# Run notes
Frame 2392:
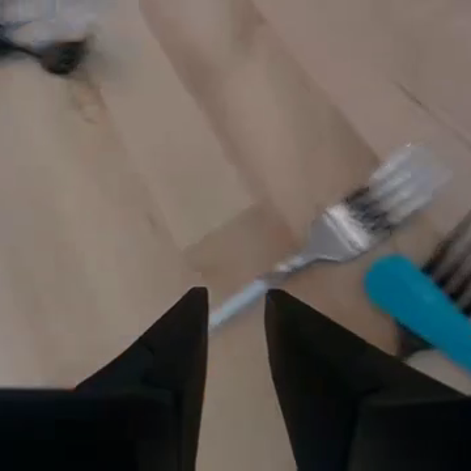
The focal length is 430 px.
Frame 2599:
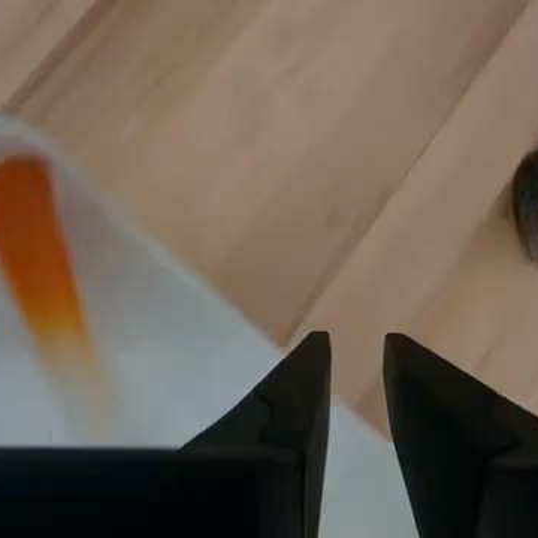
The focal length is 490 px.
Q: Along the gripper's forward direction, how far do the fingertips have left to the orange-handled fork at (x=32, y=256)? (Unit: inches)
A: 2.7
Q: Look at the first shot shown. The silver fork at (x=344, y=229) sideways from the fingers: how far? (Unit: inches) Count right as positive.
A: 1.8
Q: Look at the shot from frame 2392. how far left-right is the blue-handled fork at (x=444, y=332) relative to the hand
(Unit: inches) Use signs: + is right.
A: 2.9
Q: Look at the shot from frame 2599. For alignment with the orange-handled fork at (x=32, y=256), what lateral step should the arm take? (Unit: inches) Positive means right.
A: -4.5
